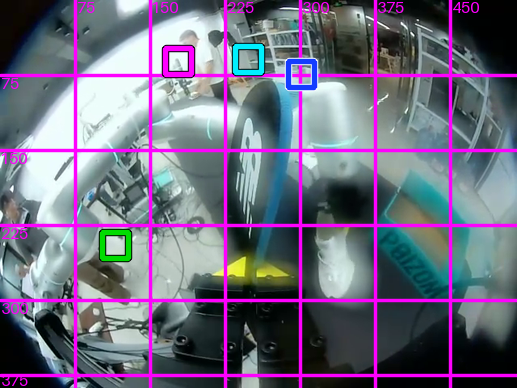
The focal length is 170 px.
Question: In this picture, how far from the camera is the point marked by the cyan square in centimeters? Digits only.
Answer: 381

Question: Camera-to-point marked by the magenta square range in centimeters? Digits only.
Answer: 108

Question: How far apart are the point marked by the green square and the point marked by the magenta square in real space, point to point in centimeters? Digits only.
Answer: 244

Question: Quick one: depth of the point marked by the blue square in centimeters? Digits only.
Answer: 204

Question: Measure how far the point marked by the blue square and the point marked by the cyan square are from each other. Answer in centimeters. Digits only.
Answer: 291

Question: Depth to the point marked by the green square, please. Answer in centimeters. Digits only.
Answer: 179

